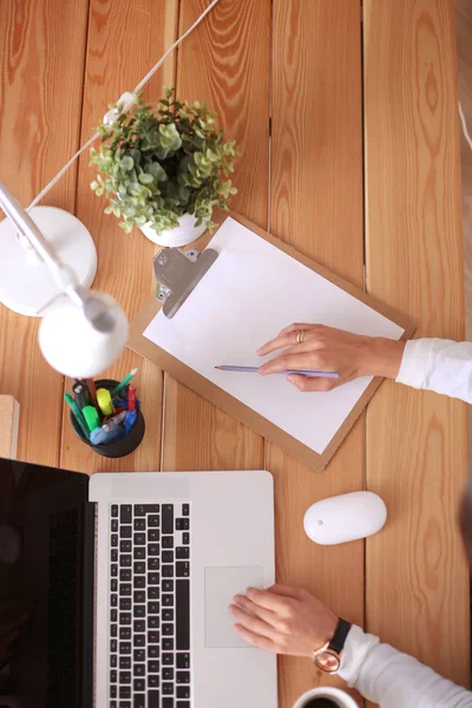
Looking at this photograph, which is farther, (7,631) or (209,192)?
(209,192)

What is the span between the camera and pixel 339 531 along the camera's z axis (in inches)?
33.4

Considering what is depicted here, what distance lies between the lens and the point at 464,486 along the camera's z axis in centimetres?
90

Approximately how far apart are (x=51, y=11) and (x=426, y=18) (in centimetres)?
60

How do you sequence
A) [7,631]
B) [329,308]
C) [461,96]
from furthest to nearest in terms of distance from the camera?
[461,96] > [329,308] > [7,631]

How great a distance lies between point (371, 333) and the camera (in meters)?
0.93

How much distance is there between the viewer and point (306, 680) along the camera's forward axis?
0.84 metres

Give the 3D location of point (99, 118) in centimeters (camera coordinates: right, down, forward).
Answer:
(-21, -36, 98)

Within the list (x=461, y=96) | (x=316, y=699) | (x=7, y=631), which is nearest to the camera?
(x=7, y=631)

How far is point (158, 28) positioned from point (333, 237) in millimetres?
434

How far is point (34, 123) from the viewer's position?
977mm

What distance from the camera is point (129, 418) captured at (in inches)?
32.9

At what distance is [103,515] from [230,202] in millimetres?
492

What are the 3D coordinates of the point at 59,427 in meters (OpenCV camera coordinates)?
(-0.25, 0.11, 0.91)

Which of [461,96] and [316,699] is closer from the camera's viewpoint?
[316,699]

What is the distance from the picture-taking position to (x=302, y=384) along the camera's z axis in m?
0.88

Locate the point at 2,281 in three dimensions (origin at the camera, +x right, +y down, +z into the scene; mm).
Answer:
(-316, -98, 859)

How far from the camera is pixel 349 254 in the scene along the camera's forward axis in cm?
95

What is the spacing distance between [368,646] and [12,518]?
479 mm

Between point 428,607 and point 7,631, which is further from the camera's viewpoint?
point 428,607

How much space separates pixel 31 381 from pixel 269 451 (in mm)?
358

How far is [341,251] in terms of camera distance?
0.95m

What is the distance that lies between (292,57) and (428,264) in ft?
1.29
